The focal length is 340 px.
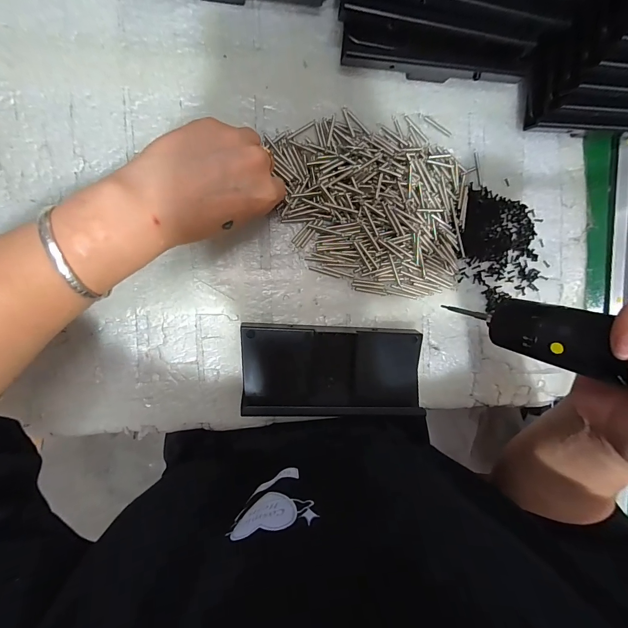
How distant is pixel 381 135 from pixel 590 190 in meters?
0.234

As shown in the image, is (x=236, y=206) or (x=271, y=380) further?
(x=271, y=380)

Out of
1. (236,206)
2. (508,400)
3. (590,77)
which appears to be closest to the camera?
(236,206)

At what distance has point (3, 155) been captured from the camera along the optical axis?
0.876 ft

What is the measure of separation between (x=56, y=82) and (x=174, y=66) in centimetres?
9.6

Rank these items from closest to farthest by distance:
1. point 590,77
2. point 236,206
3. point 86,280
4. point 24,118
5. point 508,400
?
point 86,280
point 236,206
point 24,118
point 590,77
point 508,400

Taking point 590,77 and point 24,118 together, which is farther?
point 590,77

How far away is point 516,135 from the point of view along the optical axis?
1.157 feet

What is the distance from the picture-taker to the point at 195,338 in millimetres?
299

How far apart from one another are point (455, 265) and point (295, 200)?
168mm

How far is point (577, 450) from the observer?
0.224m

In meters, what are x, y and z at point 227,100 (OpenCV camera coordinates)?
(-0.077, -0.185, 0.300)

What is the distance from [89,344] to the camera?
0.280 meters

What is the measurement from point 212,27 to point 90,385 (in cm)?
32.7

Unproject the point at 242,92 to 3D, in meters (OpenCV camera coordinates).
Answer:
(-0.065, -0.193, 0.304)

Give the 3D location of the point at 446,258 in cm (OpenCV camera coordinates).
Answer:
(12.6, -5.2, 33.7)

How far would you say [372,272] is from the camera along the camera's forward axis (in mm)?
322

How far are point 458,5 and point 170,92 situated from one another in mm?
241

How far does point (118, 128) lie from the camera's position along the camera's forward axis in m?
0.283

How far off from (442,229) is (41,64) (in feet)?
1.204

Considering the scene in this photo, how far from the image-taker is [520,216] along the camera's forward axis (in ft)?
1.165

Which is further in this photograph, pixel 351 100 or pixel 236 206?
pixel 351 100

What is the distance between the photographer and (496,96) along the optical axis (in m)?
0.352
